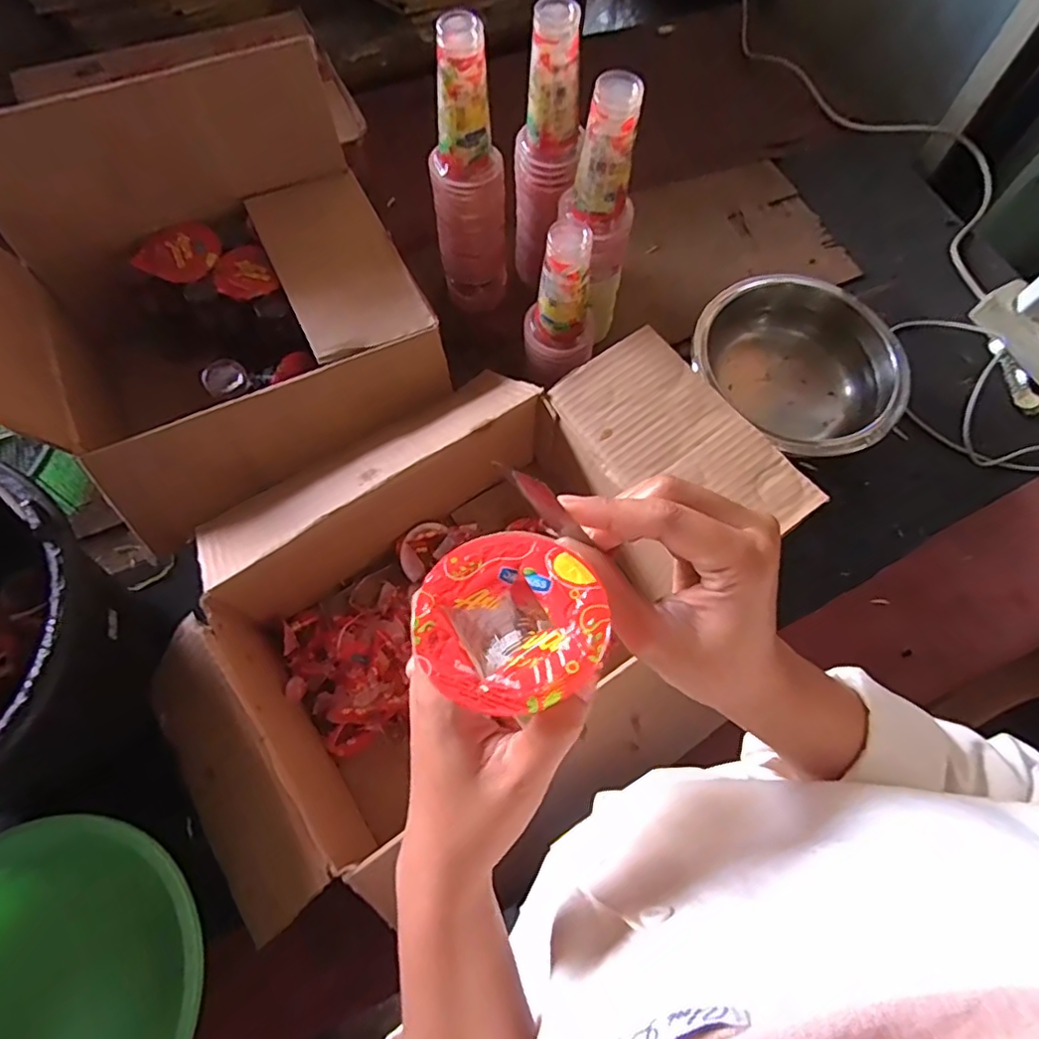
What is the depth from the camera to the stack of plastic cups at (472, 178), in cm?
61.0
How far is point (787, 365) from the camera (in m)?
0.62
